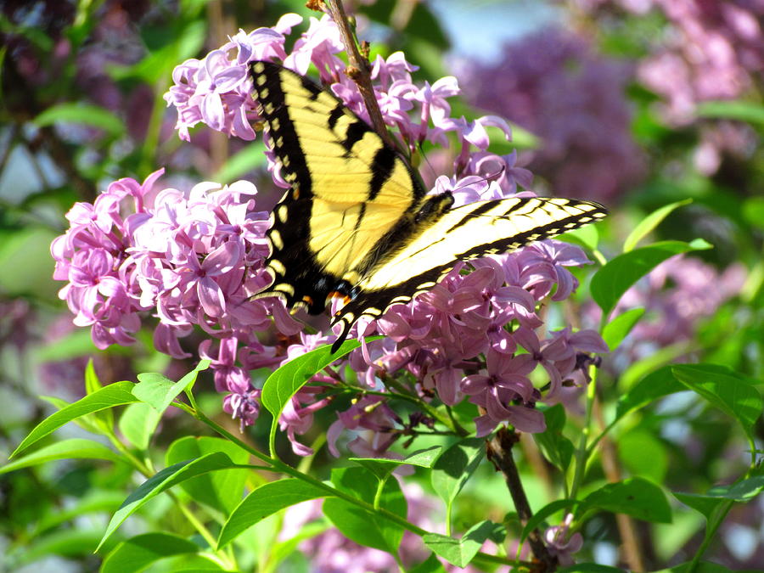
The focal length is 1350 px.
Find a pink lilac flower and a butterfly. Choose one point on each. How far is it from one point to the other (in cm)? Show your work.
Pink lilac flower: at (229, 256), depth: about 30.8 cm
Butterfly: at (372, 209), depth: about 35.8 cm
Difference in the image plane: about 3.5 cm
Depth difference = 35.8 - 30.8 = 5.0 cm
Total distance = sqrt(difference in the image plane^2 + depth difference^2) = sqrt(3.5^2 + 5.0^2) = 6.1 cm
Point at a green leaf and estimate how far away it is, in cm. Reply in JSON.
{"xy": [165, 484], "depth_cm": 28.1}
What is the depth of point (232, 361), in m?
0.322
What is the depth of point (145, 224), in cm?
31.4
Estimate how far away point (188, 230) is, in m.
0.311
